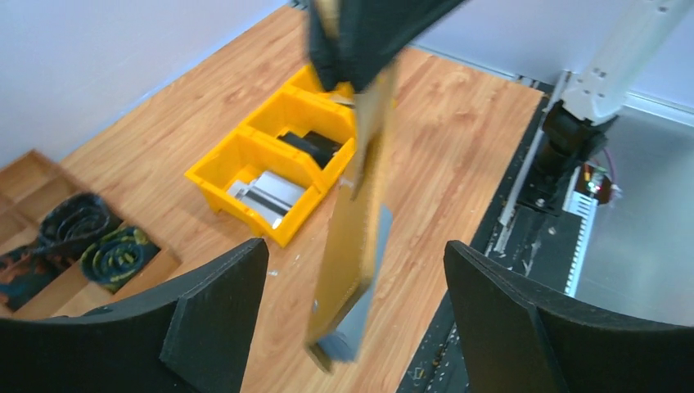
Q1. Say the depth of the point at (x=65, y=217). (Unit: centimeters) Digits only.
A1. 50.7

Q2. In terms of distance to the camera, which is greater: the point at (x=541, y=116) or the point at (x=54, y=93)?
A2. point at (x=541, y=116)

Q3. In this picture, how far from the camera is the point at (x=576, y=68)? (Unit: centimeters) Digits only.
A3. 77.1

